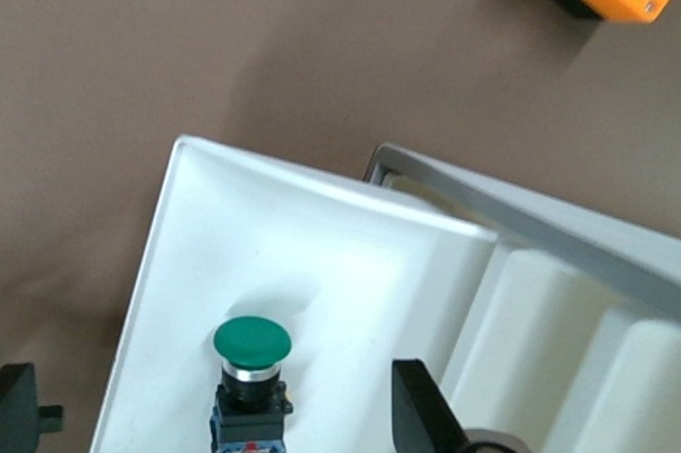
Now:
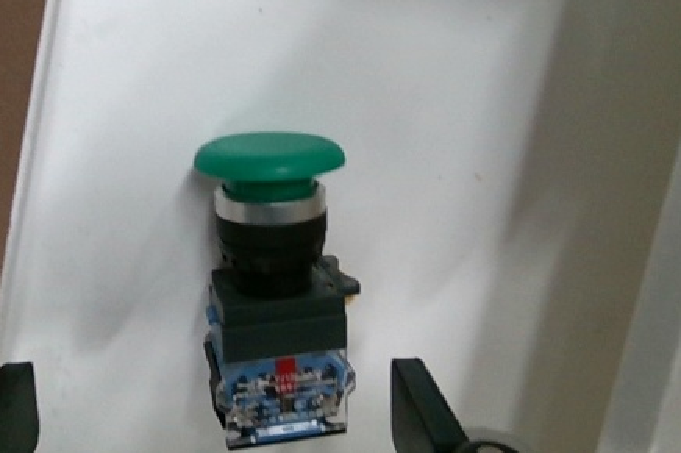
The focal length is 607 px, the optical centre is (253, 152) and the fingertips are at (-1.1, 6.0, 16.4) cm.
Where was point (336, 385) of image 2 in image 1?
out of view
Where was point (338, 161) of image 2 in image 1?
[287, 352]
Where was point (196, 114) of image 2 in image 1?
[217, 306]
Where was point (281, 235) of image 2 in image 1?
[255, 385]
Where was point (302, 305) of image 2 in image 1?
[262, 418]
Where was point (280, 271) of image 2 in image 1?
[253, 400]
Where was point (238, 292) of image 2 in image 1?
[230, 407]
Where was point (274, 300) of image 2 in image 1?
[248, 414]
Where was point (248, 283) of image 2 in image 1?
[236, 403]
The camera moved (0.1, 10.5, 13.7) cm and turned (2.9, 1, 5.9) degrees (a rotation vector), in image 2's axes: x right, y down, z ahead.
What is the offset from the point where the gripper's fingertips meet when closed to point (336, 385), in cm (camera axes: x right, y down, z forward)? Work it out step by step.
Same point in image 1: out of view, so can't triangulate
Depth by eye ≈ 15.4 cm
Right of the camera = (x - centre x) × depth / focal length = (336 - 253) × 15.4 / 607 = 2.1 cm
Down from the camera = (y - centre y) × depth / focal length = (385 - 152) × 15.4 / 607 = 5.9 cm
Offset = (right, down, depth) - fingertips = (2.1, 5.9, 15.4) - (-1.1, 6.0, 16.4) = (3.2, -0.1, -1.0) cm
Between the fingers? maybe
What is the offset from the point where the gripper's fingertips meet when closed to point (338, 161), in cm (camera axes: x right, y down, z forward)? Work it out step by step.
Same point in image 1: (287, 352)
Lens distortion: small
With the camera's turn undone = (287, 352) rotated by (-2.9, -1, -5.9) degrees = (299, 382)
Disparity in y = 382 - 161 = 221 px
Pixels from centre = 382 - 152 = 230 px
Depth = (focal length × move down - pixels from centre × move ahead) / disparity = (607 × 10.5 - 230 × 13.7) / 221 = (6373.5 - 3151) / 221 = 3222.5 / 221 = 14.6 cm
Right of the camera = (x - centre x) × depth / focal length = (338 - 253) × 14.6 / 607 = 2.0 cm
Down from the camera = (y - centre y) × depth / focal length = (161 - 152) × 14.6 / 607 = 0.2 cm
Offset = (right, down, depth) - fingertips = (2.0, 0.2, 14.6) - (-1.1, 6.0, 16.4) = (3.1, -5.8, -1.8) cm
Between the fingers? no
